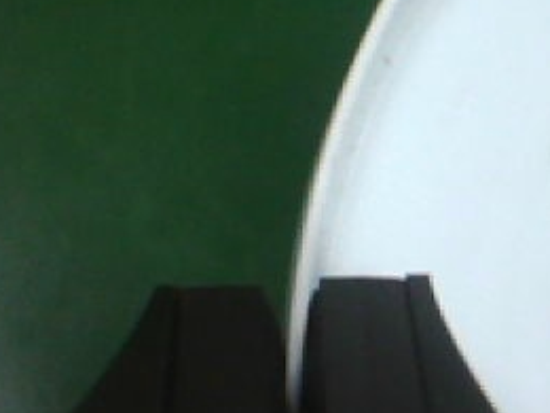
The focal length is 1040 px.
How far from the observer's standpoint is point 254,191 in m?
0.247

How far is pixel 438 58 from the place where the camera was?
0.148 metres

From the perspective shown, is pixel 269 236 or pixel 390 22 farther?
pixel 269 236

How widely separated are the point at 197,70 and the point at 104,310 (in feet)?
0.197

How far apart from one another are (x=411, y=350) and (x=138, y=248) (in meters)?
0.146

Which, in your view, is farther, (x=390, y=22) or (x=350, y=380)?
(x=390, y=22)

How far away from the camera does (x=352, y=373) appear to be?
0.321ft

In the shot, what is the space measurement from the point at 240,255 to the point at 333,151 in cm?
10.7

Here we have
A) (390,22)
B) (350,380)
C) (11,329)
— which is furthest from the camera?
(11,329)

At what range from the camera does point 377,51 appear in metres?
0.140

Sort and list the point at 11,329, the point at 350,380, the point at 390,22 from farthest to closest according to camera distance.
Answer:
the point at 11,329
the point at 390,22
the point at 350,380

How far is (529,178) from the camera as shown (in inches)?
6.00

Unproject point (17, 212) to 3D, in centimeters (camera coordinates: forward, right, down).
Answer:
(23.9, -5.8, 0.1)

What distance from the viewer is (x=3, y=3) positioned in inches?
9.68

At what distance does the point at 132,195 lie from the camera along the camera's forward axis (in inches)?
9.56

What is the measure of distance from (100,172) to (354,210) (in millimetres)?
113

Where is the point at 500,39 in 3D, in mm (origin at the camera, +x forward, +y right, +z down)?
(151, 33, -24)

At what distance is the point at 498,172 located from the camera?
0.494 feet

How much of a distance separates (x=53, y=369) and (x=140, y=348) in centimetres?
14.0

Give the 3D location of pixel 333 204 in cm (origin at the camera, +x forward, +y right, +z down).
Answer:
(13.9, 0.8, 0.0)

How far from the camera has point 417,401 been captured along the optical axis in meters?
0.094

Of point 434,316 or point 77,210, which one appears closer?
point 434,316

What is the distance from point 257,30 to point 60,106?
2.01 inches
